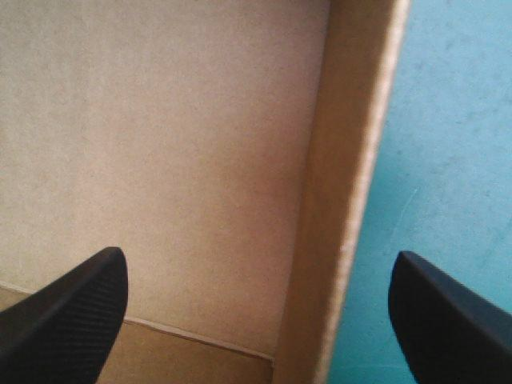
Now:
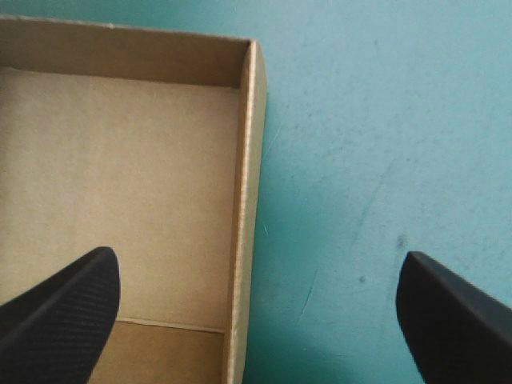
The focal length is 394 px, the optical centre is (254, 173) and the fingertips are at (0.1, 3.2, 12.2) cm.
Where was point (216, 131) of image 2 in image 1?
[280, 66]
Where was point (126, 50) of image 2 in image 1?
out of view
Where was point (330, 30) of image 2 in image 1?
out of view
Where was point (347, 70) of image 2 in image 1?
out of view
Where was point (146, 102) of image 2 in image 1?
[172, 7]
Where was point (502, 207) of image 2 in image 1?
out of view
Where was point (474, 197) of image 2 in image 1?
out of view
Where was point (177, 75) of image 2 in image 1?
out of view
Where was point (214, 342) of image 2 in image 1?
[257, 369]
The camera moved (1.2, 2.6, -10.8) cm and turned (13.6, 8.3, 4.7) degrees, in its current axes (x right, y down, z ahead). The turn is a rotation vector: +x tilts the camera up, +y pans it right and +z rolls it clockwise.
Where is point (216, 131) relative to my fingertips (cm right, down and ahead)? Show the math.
In image 1: (280, 66)
Lens distortion: small
Corrected for the turn = (280, 66) rotated by (-13.6, -8.3, -4.7) degrees = (218, 163)
Shift in y = 163 - 131 = 32 px
Pixels from centre = 163 - 173 = -10 px
Depth = (focal length × move down - pixels from centre × move ahead) / shift = (394 × 2.6 - (-10) × (-10.8)) / 32 = (1024.4 - 108) / 32 = 916.4 / 32 = 28.6 cm
Right of the camera = (x - centre x) × depth / focal length = (216 - 254) × 28.6 / 394 = -2.8 cm
Down from the camera = (y - centre y) × depth / focal length = (131 - 173) × 28.6 / 394 = -3.0 cm
Offset = (right, down, depth) - fingertips = (-2.8, -3.0, 28.6) - (0.1, 3.2, 12.2) = (-2.9, -6.2, 16.4) cm
Would closing now pinch that exact spot? no
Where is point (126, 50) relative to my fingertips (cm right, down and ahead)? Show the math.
In image 1: out of view, so can't triangulate
Depth by eye ≈ 22.7 cm
Right of the camera = (x - centre x) × depth / focal length = (126 - 254) × 22.7 / 394 = -7.4 cm
Down from the camera = (y - centre y) × depth / focal length = (50 - 173) × 22.7 / 394 = -7.1 cm
Offset = (right, down, depth) - fingertips = (-7.4, -7.1, 22.7) - (0.1, 3.2, 12.2) = (-7.5, -10.3, 10.5) cm
Would closing now pinch that exact spot? no
